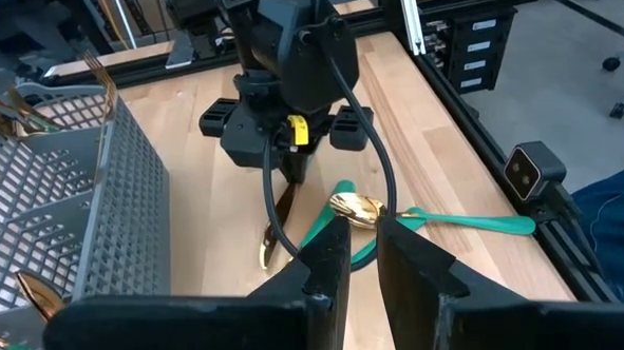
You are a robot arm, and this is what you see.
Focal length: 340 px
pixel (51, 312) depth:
192 millimetres.
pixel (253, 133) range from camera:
293 millimetres.
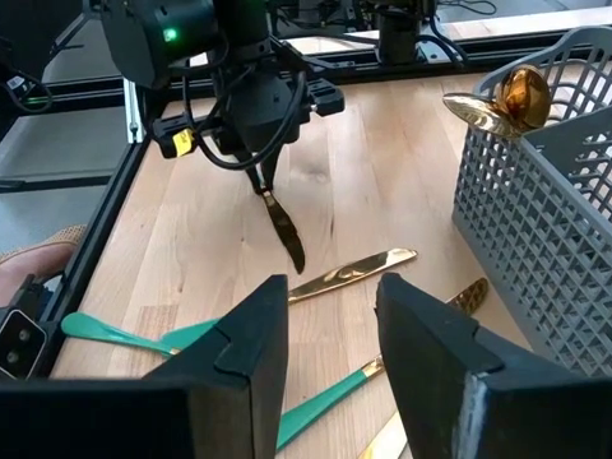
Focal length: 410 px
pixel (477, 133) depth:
321 millimetres.
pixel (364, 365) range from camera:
308 millimetres.
